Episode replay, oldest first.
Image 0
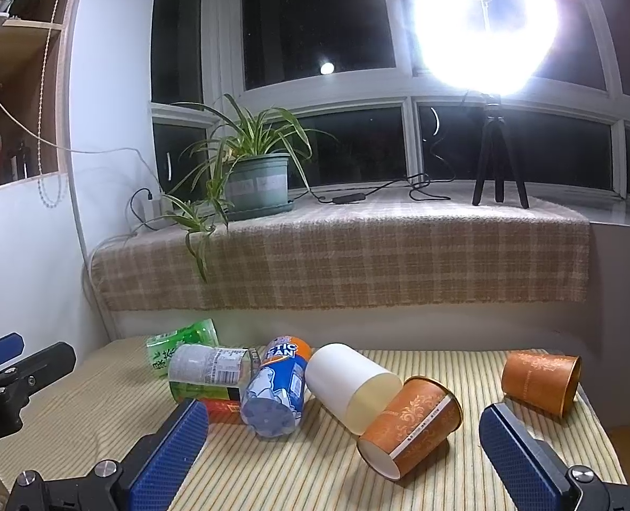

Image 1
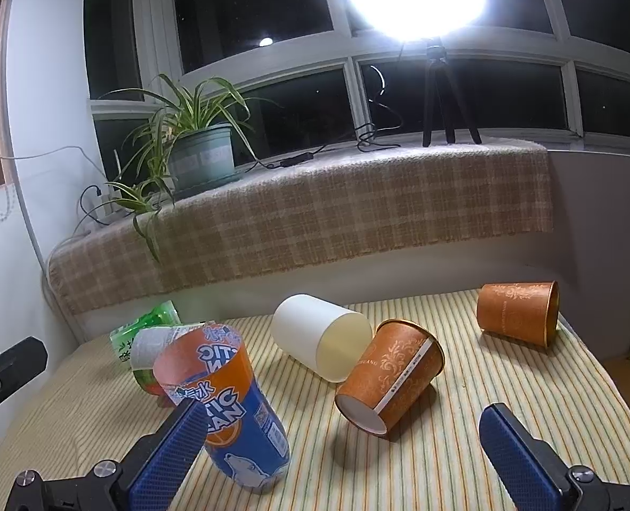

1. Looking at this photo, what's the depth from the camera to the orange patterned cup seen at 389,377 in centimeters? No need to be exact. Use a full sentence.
Seen from the camera, the orange patterned cup seen at 389,377 lies at a depth of 24 centimeters.
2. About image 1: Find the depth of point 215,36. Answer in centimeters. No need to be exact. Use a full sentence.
The picture puts point 215,36 at a depth of 104 centimeters.
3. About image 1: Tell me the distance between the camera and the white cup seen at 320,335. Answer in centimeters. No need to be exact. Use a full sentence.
The camera is separated from the white cup seen at 320,335 by 29 centimeters.
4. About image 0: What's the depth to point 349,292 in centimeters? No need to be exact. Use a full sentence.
The distance from the camera to point 349,292 is 48 centimeters.
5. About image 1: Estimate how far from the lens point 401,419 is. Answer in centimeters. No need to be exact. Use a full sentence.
The z-distance from the camera to point 401,419 is 25 centimeters.
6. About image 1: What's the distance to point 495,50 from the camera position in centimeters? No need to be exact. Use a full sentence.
Point 495,50 lies at roughly 93 centimeters from the camera.
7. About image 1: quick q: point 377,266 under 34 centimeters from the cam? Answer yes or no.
No.
